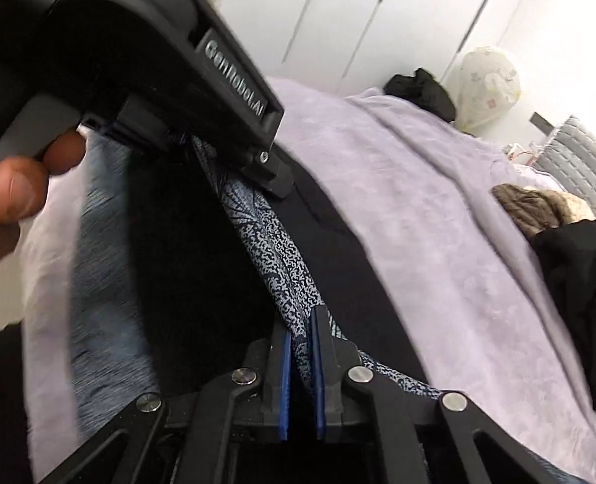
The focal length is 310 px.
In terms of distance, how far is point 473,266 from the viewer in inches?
12.13

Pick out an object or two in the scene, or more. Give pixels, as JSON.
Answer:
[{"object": "pants", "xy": [275, 246]}]

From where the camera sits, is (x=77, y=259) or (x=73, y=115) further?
(x=77, y=259)

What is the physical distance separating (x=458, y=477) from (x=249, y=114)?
12.6 centimetres

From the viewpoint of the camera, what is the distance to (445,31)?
1352 millimetres

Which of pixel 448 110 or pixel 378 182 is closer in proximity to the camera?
pixel 378 182

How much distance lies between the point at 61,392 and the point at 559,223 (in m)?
0.706

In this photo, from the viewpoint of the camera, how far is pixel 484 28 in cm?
135.2

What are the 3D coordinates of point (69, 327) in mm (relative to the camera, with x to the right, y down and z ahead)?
(-120, 46, 126)

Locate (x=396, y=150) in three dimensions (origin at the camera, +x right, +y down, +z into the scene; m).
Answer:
(0.154, -0.143, 0.453)

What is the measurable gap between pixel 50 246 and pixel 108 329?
70 mm

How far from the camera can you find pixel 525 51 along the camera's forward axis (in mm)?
1368

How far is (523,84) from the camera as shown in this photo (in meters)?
1.379

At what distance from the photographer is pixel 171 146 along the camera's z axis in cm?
16.3

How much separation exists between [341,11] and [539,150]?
1.500 meters

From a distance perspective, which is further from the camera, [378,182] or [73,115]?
[378,182]

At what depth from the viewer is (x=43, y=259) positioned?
0.140m

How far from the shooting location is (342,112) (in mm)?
485
